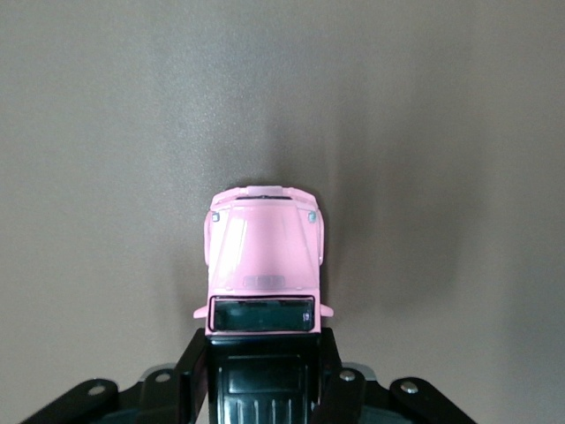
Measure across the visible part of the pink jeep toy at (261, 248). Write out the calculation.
Physical span ≈ 6.0 cm
Edges: (260, 186), (263, 333)
Span in pixels = sqrt((263 - 260)^2 + (333 - 186)^2) = 147 px
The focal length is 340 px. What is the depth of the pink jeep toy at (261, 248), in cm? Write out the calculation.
Depth = focal length * physical span / span in pixels = 340 * 6.0 / 147 = 13.9 cm
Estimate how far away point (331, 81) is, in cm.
15.0
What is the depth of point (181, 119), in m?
0.154
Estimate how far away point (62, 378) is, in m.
0.179
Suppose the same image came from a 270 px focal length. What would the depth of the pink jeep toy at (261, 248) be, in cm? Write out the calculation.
Depth = focal length * physical span / span in pixels = 270 * 6.0 / 147 = 11.0 cm
